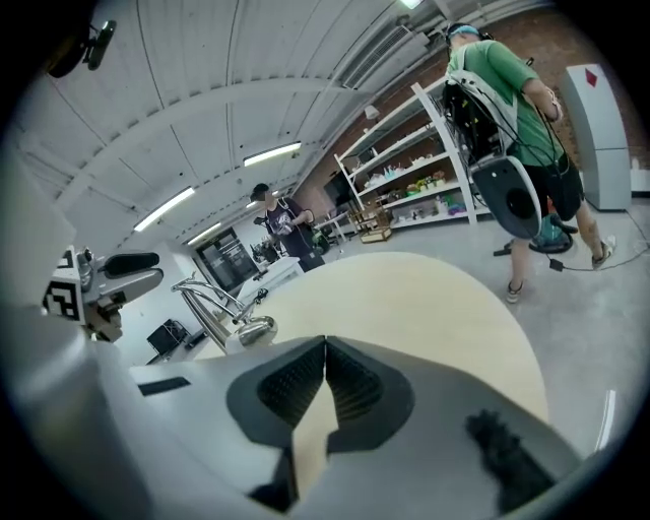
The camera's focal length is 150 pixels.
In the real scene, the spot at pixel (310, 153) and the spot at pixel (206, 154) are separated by 318 centimetres, point to point.
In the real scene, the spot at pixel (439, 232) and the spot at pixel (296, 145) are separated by 314 centimetres, point to point.
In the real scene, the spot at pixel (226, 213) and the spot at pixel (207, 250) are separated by 145 centimetres, point to point.
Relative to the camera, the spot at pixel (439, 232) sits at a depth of 205 centimetres.
